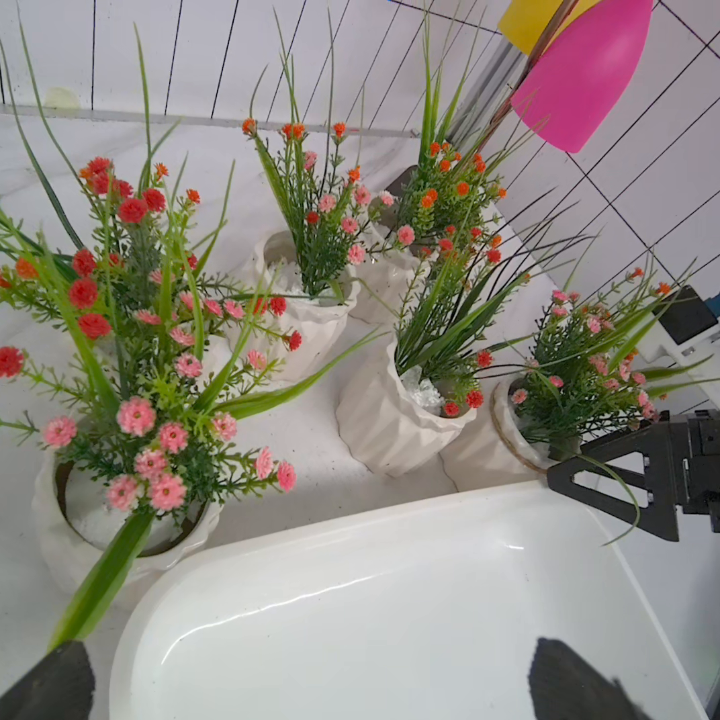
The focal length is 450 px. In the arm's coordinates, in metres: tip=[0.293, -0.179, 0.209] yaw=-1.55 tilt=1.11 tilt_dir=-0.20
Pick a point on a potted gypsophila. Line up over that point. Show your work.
Potted gypsophila: at (147, 465)
Spot straight below the gripper: (156, 701)
Error right in the picture: about -0.035 m
Error up in the picture: about 0.055 m
Picture right, in the arm's axes = (cos(yaw), sin(yaw)) = (cos(-1.55), sin(-1.55)) = (0.021, -1.000)
Picture up, in the arm's axes = (-sin(yaw), cos(yaw)) = (1.000, 0.021)
Move = error right * picture right + error up * picture up = -0.035 * (0.021, -1.000) + 0.055 * (1.000, 0.021) = (0.054, 0.036) m
Target = tip + move = (0.293, -0.179) + (0.054, 0.036) = (0.347, -0.143) m
Distance to move = sqrt(0.054^2 + 0.036^2) = 0.065 m
Already lined up (within 0.02 m)? 0.065 >= 0.02, so no
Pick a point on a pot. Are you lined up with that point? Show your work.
Pot: at (393, 434)
Spot straight below the gripper: (156, 701)
Error right in the picture: about 0.134 m
Error up in the picture: about 0.155 m
Picture right, in the arm's axes = (cos(yaw), sin(yaw)) = (cos(-1.55), sin(-1.55)) = (0.021, -1.000)
Picture up, in the arm's axes = (-sin(yaw), cos(yaw)) = (1.000, 0.021)
Move = error right * picture right + error up * picture up = 0.134 * (0.021, -1.000) + 0.155 * (1.000, 0.021) = (0.158, -0.131) m
Target = tip + move = (0.293, -0.179) + (0.158, -0.131) = (0.451, -0.310) m
Distance to move = sqrt(0.158^2 + (-0.131)^2) = 0.205 m
Lined up (within 0.02 m)? 0.205 >= 0.02, so no
